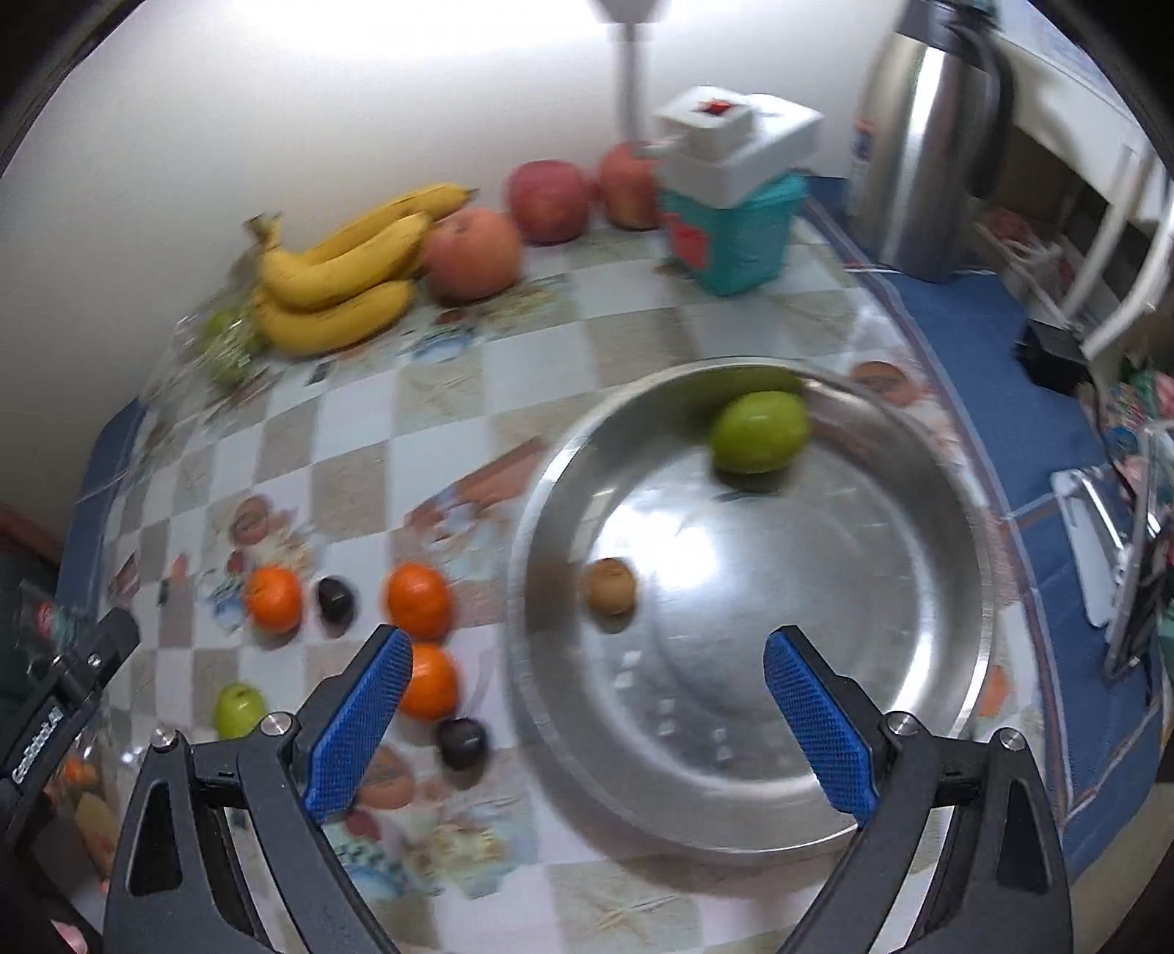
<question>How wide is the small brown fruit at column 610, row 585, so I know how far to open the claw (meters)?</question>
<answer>0.022 meters</answer>
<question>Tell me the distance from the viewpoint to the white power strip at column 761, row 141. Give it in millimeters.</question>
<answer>168 millimeters</answer>
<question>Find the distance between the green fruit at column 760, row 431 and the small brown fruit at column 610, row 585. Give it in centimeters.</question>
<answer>9.9 centimeters</answer>
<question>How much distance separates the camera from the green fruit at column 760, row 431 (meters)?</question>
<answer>0.197 meters</answer>
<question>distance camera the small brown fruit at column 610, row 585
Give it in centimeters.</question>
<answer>18.8 centimeters</answer>
